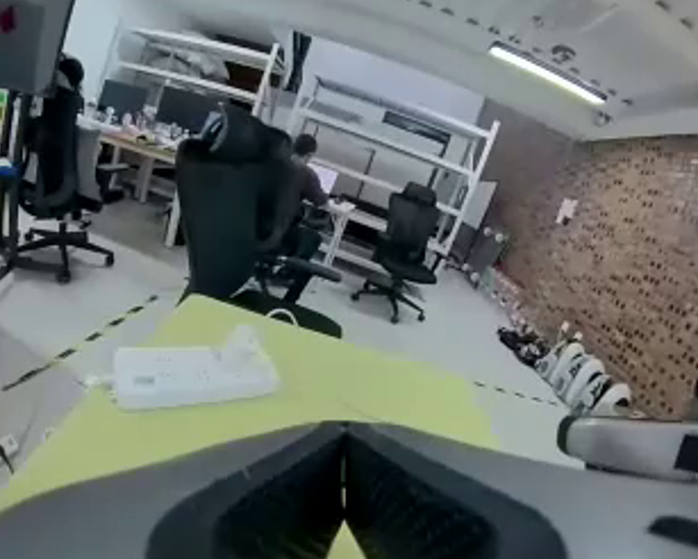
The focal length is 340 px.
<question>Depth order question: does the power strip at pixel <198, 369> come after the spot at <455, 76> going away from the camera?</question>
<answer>No.</answer>
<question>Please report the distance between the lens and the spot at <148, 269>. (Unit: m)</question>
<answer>It's 2.146 metres away.</answer>
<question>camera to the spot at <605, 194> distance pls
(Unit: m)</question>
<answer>About 3.058 metres from the camera.</answer>
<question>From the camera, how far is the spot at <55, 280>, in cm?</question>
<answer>157.9 centimetres or so.</answer>
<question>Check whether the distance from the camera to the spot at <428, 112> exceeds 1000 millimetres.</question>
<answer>Yes.</answer>
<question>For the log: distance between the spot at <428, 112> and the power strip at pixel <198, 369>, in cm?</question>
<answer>Around 338.4 centimetres.</answer>
